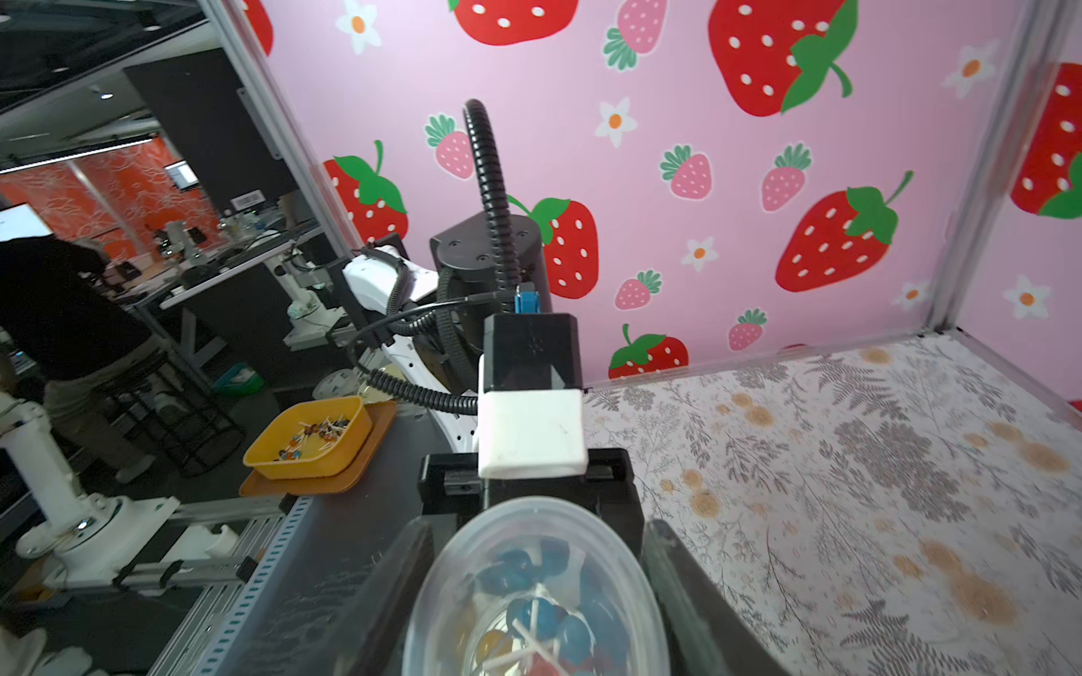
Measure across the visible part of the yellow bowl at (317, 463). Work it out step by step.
True size ≈ 26.4 cm
Edge pixels: (248, 448), (369, 432)
Size in the image = √((369 − 248)² + (448 − 432)²) = 122 px
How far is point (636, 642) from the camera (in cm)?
7.4
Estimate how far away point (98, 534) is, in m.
0.688
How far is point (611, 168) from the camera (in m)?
0.609
